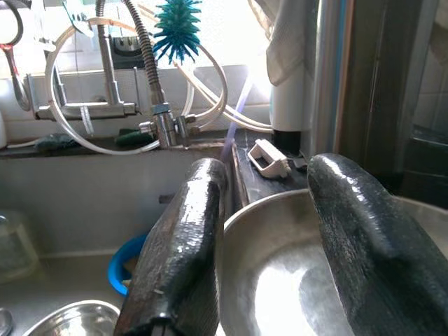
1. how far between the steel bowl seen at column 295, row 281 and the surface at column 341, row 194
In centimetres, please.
~12.9 centimetres
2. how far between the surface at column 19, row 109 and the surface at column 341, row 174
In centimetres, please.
~63.3 centimetres
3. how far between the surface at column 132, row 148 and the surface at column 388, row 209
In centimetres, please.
~47.2 centimetres
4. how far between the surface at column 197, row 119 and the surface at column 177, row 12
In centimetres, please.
~12.7 centimetres
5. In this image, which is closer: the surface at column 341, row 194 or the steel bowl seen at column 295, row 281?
The surface at column 341, row 194
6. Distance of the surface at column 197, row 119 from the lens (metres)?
~0.349 metres
